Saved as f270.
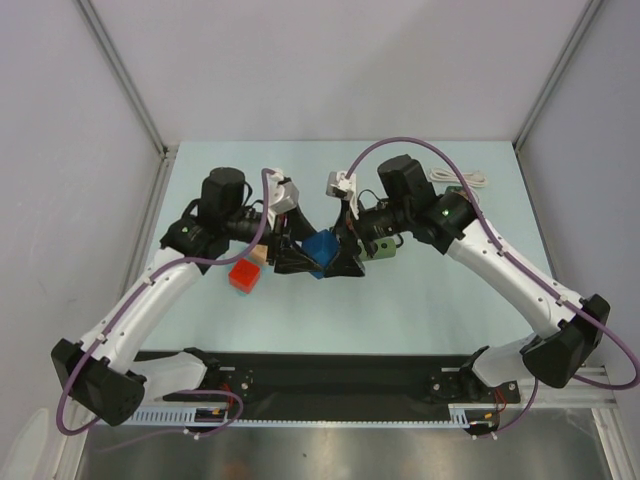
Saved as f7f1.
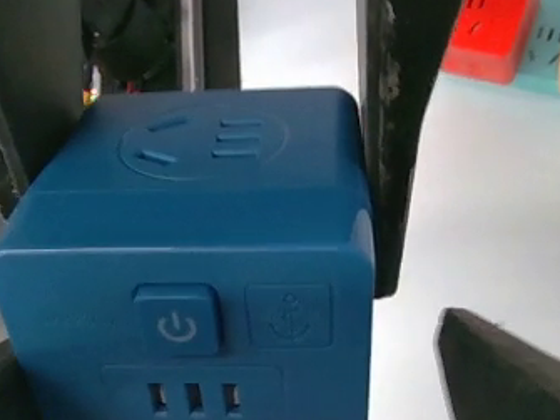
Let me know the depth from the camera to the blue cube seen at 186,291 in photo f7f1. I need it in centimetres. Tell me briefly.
Around 10.4 cm.
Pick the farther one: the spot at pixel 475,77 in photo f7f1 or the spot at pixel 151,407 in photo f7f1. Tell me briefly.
The spot at pixel 475,77 in photo f7f1, I'd say.
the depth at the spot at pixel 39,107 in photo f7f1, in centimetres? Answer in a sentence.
It's roughly 13.2 cm from the lens.
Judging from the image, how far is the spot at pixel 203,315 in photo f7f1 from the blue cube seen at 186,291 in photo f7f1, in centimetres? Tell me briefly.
approx 0.5 cm
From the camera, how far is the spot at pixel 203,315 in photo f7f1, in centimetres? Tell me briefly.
Maybe 10.5 cm.
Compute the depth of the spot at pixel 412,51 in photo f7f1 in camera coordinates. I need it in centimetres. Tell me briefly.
Somewhere near 10.7 cm.
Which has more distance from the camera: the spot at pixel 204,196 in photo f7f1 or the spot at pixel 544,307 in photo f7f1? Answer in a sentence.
It's the spot at pixel 544,307 in photo f7f1.
